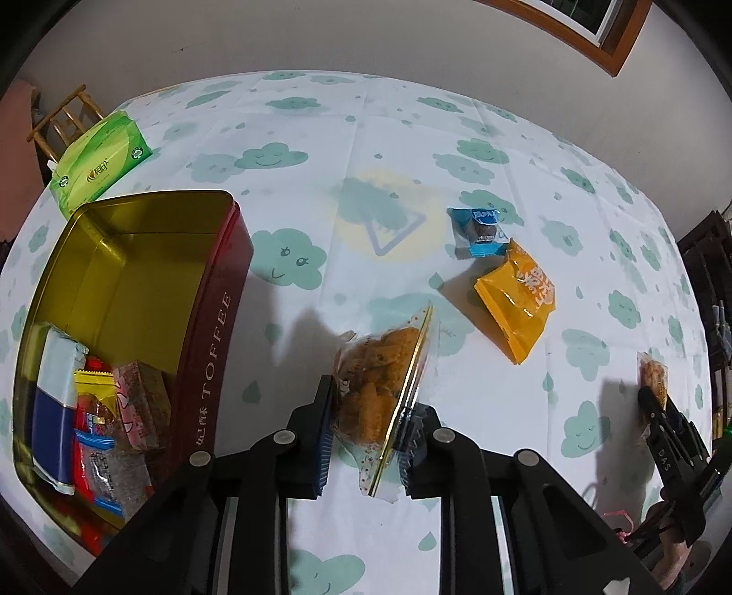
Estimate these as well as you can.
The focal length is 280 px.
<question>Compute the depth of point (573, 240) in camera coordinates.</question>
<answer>about 9.3 inches</answer>
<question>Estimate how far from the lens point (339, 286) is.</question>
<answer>about 7.2 inches</answer>
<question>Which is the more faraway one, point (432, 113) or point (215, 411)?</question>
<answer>point (432, 113)</answer>
